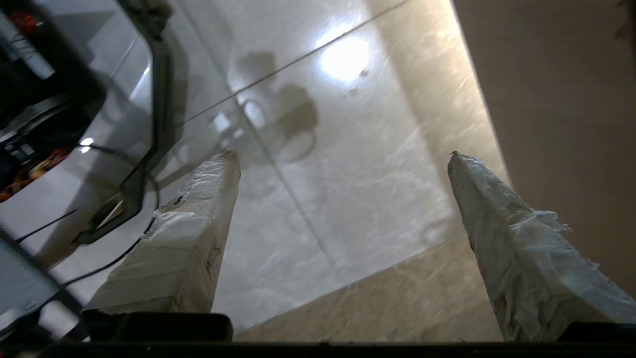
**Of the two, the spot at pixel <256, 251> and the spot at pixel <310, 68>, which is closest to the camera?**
the spot at pixel <310, 68>

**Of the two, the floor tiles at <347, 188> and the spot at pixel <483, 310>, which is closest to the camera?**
the spot at pixel <483, 310>

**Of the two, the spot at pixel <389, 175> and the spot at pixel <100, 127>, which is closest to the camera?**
the spot at pixel <100, 127>

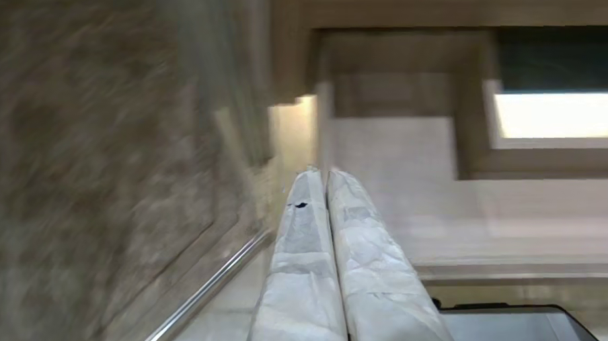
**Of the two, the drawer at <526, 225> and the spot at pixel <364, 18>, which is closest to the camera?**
the spot at pixel <364, 18>

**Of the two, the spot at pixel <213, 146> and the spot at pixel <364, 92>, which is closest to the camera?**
the spot at pixel <364, 92>

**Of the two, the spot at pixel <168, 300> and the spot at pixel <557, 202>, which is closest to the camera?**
the spot at pixel <557, 202>

